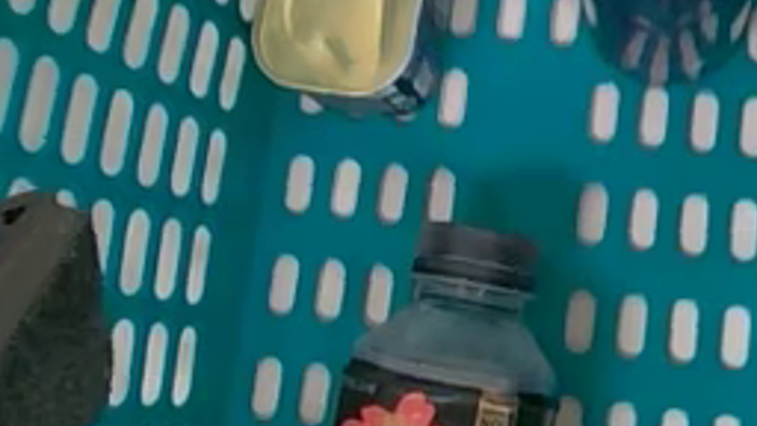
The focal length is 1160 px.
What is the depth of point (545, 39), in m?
0.432
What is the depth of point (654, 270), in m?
0.410
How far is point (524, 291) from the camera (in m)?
0.369
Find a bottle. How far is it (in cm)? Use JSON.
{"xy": [445, 403], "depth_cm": 34.1}
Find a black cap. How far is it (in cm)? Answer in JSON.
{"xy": [477, 255], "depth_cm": 36.3}
